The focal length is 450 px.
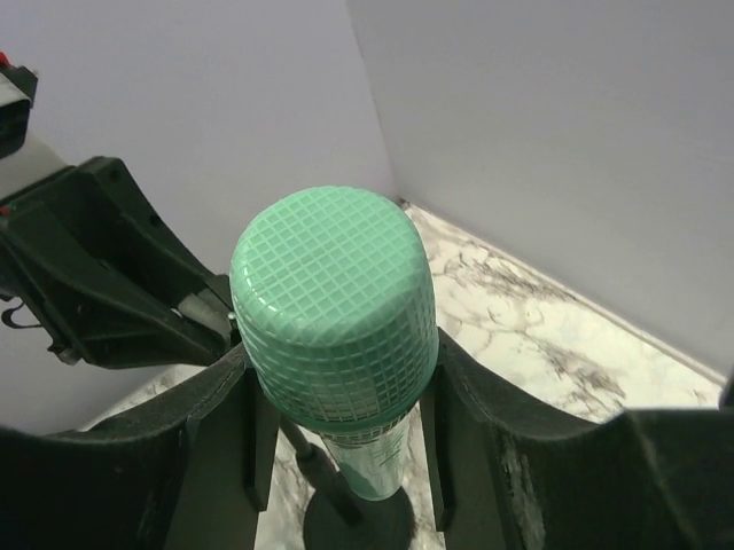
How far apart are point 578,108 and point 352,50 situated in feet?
1.154

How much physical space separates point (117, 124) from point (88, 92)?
1.64 inches

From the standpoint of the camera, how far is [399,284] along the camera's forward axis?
7.8 cm

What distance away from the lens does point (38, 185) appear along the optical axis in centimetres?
23.6

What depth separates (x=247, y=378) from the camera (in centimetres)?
10.1

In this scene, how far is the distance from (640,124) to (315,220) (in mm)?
395

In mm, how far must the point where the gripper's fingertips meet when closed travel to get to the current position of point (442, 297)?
482

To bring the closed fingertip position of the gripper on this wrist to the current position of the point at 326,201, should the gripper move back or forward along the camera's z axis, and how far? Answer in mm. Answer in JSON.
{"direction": "back", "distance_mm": 59}

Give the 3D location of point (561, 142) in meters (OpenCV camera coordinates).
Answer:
(0.196, -0.138, 0.457)

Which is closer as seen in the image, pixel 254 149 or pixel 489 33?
pixel 489 33

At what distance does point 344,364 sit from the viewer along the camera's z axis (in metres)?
0.078

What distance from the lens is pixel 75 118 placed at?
0.490 meters

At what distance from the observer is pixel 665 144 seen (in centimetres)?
37.0

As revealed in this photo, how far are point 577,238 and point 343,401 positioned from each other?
50.5cm

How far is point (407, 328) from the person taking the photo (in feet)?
0.266

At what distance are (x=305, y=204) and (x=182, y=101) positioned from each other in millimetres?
540

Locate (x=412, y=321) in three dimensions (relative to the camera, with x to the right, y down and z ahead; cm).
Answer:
(0.8, 0.8, 8.1)

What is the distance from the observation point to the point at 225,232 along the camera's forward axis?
0.657 meters

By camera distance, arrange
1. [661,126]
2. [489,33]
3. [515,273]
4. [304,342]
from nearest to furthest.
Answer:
[304,342] < [661,126] < [489,33] < [515,273]

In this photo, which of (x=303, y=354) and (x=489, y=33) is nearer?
(x=303, y=354)

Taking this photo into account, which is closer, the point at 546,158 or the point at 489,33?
the point at 489,33

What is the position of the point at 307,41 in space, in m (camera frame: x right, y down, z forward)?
(-0.083, -0.314, 0.596)

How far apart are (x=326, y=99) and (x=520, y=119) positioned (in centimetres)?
29.3

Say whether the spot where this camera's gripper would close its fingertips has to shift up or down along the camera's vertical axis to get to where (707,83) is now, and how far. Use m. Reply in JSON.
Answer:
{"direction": "up", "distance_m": 0.159}

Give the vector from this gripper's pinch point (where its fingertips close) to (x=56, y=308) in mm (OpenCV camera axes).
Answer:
(-151, -4, 74)

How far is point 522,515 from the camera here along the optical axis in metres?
0.056

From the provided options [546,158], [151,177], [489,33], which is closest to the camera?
[489,33]
